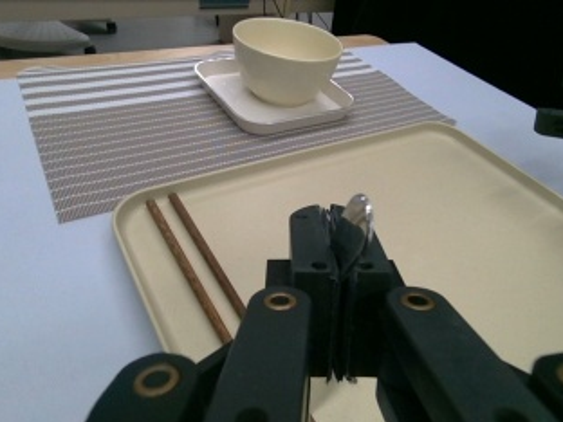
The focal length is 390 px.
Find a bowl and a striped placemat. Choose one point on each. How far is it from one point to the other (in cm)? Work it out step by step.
Bowl: at (300, 74), depth ≈ 39.3 cm
Striped placemat: at (134, 130), depth ≈ 37.1 cm
Difference across the image ≈ 17.0 cm
Depth difference = 39.3 - 37.1 = 2.2 cm
Total distance = sqrt(difference across the image^2 + depth difference^2) = sqrt(17.0^2 + 2.2^2) = 17.1 cm
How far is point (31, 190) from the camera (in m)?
0.294
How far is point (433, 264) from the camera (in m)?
0.299
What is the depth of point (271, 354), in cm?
5.8
